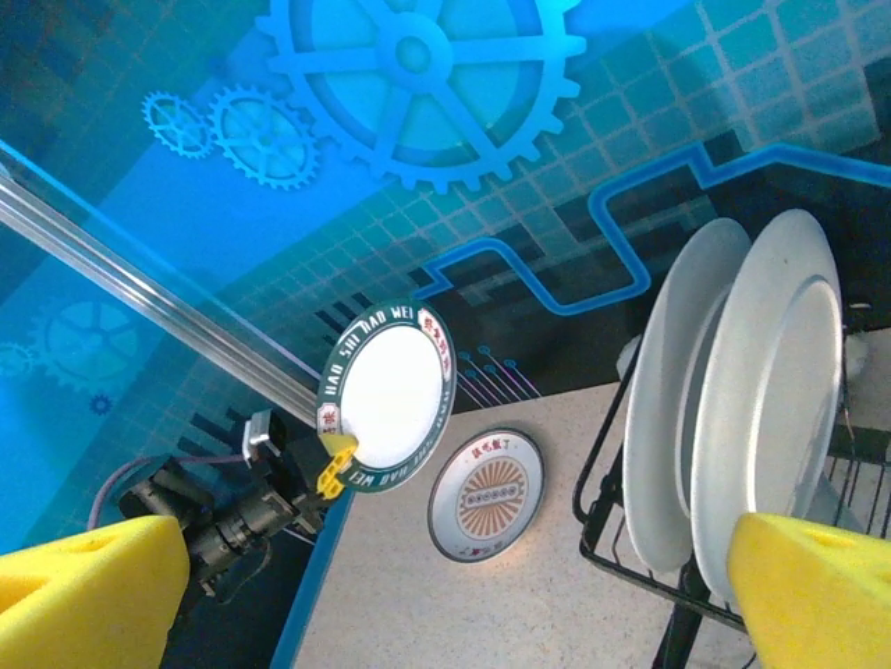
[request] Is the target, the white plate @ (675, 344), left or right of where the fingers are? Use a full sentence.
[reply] Horizontally, the white plate @ (675, 344) is offset from the gripper to the right.
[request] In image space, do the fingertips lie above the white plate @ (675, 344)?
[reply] No.
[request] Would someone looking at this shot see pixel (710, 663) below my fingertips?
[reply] Yes.
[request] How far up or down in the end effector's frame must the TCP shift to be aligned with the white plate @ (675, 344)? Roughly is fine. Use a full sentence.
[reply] The up/down offset of the white plate @ (675, 344) from the tool axis, in the gripper frame, is 4 cm down.
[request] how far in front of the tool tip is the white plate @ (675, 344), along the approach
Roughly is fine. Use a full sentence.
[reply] To be level with the white plate @ (675, 344), the gripper must still advance 16 cm.
